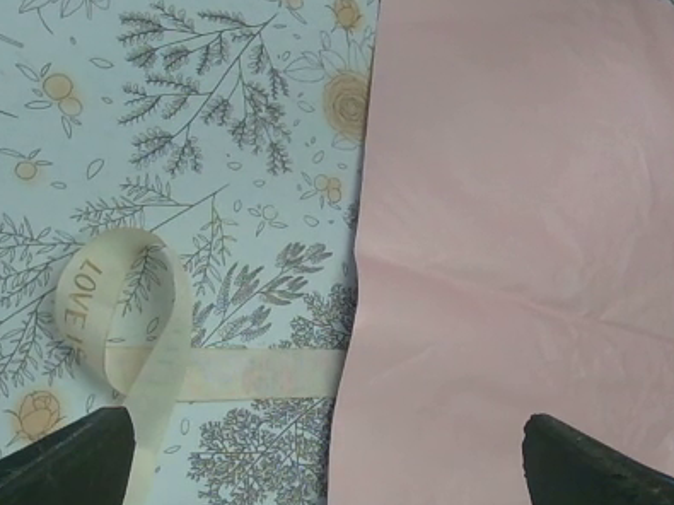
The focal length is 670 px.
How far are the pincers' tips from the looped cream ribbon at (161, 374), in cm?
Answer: approx. 16.7 centimeters
